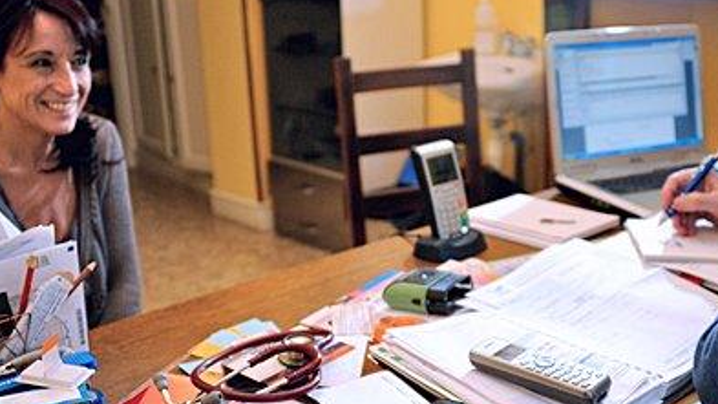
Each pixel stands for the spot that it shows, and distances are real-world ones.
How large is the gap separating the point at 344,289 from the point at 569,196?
0.67m

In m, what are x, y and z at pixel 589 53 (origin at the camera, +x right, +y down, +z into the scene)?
(0.48, -0.31, 1.83)

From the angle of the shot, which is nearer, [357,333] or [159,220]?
[357,333]

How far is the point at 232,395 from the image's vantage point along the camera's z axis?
101cm

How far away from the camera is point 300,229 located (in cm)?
375

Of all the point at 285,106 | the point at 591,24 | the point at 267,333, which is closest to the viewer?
the point at 267,333

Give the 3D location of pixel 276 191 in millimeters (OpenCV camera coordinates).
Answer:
(-347, -46, 3803)

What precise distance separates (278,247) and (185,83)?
43.6 inches

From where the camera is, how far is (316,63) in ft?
12.2

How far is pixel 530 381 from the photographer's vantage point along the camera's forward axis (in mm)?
1002

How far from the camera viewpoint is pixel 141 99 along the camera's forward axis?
483 cm

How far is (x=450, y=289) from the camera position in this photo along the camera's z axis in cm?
128

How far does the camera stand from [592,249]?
4.78ft

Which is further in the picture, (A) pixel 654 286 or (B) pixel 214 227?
(B) pixel 214 227

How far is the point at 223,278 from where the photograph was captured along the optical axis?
135 inches

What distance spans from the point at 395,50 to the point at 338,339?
2451 mm

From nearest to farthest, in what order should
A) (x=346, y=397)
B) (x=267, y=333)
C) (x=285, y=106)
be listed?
(x=346, y=397), (x=267, y=333), (x=285, y=106)

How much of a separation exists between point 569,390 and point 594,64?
1.03 m

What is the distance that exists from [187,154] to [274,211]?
82 cm

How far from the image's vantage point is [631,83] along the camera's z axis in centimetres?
188

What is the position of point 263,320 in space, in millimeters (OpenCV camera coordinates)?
(-138, 173, 1301)

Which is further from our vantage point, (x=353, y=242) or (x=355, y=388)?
(x=353, y=242)

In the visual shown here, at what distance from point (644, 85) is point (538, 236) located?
20.6 inches
